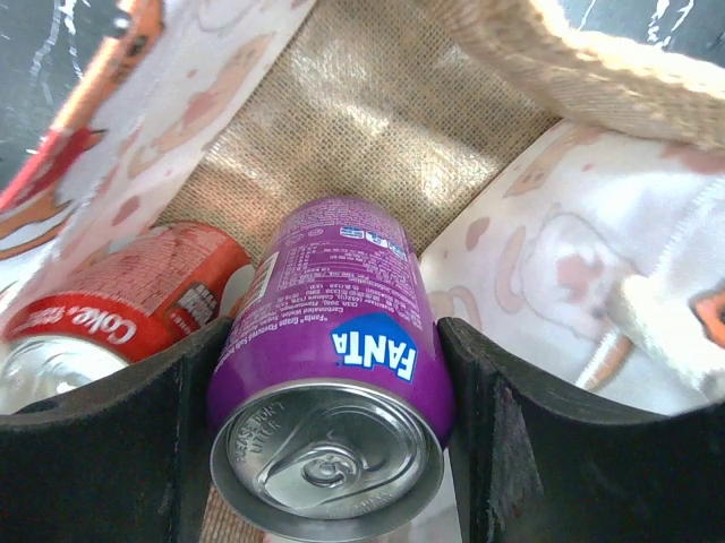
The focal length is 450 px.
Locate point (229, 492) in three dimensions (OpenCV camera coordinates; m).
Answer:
(-0.032, 0.052, 0.106)

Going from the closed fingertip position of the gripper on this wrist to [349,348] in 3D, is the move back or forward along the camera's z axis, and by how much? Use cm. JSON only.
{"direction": "back", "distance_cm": 5.2}

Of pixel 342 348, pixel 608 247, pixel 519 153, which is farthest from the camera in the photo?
pixel 519 153

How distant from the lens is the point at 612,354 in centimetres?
10.9

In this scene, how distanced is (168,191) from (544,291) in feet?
0.536

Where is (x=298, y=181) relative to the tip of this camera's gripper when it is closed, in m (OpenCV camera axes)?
(-0.023, -0.063, 0.067)

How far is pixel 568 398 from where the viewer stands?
7.9 centimetres

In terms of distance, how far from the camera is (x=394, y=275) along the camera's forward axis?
0.420 ft

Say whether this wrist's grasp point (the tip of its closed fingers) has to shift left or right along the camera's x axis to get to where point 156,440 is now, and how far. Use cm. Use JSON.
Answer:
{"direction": "left", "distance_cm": 3.0}

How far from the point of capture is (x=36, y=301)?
12.7 centimetres

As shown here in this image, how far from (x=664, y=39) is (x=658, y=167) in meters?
0.132

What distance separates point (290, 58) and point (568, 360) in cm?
16.8

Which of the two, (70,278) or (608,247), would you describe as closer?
(608,247)

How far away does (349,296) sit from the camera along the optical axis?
109 mm

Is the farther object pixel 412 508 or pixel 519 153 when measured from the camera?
pixel 519 153

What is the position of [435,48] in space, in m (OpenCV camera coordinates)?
(0.032, -0.101, 0.196)

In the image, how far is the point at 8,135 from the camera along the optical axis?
0.686 feet

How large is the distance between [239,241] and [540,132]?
155 mm

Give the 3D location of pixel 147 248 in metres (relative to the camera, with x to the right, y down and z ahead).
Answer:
(-0.085, -0.011, 0.174)

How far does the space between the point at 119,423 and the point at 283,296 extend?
49 mm

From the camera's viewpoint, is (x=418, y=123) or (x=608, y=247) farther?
(x=418, y=123)

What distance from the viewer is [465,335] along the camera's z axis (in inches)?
4.80

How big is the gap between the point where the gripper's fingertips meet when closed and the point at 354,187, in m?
0.091

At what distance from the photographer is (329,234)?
0.140 meters

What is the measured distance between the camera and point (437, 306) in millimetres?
192

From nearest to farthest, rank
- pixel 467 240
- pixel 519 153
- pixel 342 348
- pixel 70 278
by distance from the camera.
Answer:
1. pixel 342 348
2. pixel 70 278
3. pixel 467 240
4. pixel 519 153

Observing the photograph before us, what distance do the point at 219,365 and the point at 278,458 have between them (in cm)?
2.5
